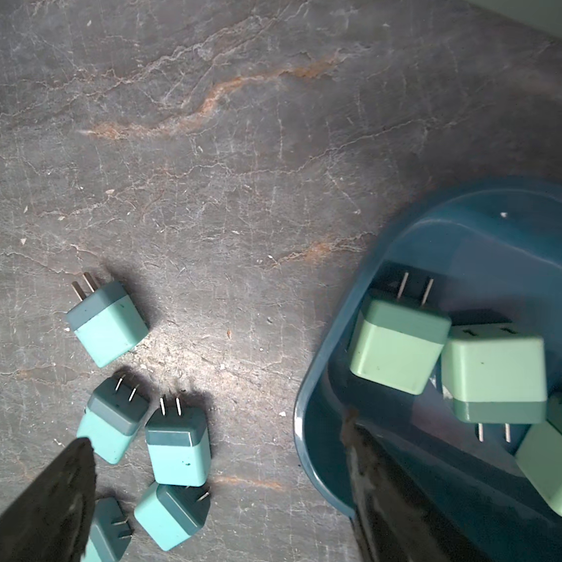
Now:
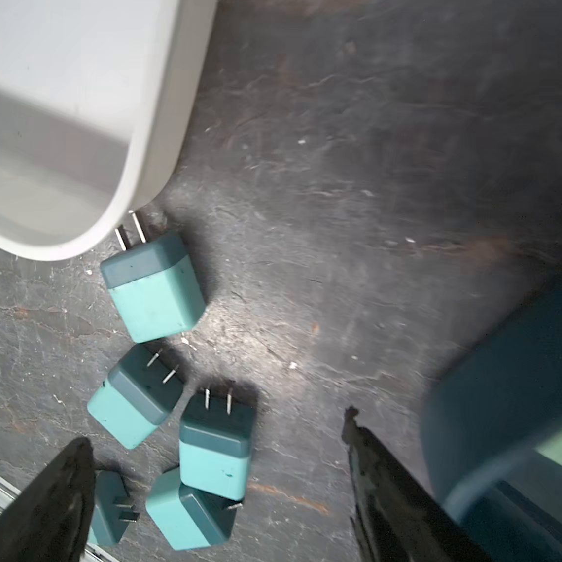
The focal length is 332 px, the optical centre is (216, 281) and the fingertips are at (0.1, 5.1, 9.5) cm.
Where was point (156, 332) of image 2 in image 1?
[111, 355]
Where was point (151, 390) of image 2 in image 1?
[120, 407]
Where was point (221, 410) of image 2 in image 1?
[175, 413]
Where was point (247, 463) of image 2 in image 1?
[200, 452]
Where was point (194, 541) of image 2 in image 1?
[176, 536]
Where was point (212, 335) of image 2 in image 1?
[162, 357]
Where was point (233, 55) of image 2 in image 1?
[134, 166]
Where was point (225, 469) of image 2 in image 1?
[184, 459]
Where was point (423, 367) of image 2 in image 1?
[308, 344]
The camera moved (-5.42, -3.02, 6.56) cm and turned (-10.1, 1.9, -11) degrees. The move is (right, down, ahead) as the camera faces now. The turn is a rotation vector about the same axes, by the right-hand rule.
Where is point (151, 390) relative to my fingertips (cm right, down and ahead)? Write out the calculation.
Same point in image 1: (120, 407)
Lens distortion: small
Without the rotation = (120, 407) rotated by (10.1, -1.9, 11) degrees = (96, 324)
Parallax in y = 324 − 390 = -66 px
Pixels from centre = 324 − 281 = 43 px
Depth = (focal length × move down − pixels from centre × move ahead) / parallax = (332 × (-3.02) − 43 × 6.56) / (-66) = (-1002.64 − 282.08) / (-66) = -1284.72 / (-66) = 19.5 cm
Right of the camera ≈ -3.8 cm
Down from the camera ≈ 5.9 cm
From the fingertips = (right, down, depth) − fingertips = (-3.8, 5.9, 19.5) − (0.1, 5.1, 9.5) = (-3.9, 0.8, 10.0) cm
Would closing now pinch that exact spot? no
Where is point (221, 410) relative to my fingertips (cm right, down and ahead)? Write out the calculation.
Same point in image 1: (175, 413)
Lens distortion: small
Without the rotation = (175, 413) rotated by (10.1, -1.9, 11) degrees = (148, 339)
Parallax in x = 148 − 221 = -73 px
Pixels from centre = 148 − 216 = -68 px
Depth = (focal length × move right − pixels from centre × move ahead) / parallax = (332 × (-5.42) − (-68) × 6.56) / (-73) = (-1799.44 − (-446.08)) / (-73) = -1353.36 / (-73) = 18.5 cm
Right of the camera ≈ 0.2 cm
Down from the camera ≈ 6.7 cm
From the fingertips = (right, down, depth) − fingertips = (0.2, 6.7, 18.5) − (0.1, 5.1, 9.5) = (0.1, 1.6, 9.0) cm
Would closing now pinch that exact spot? no
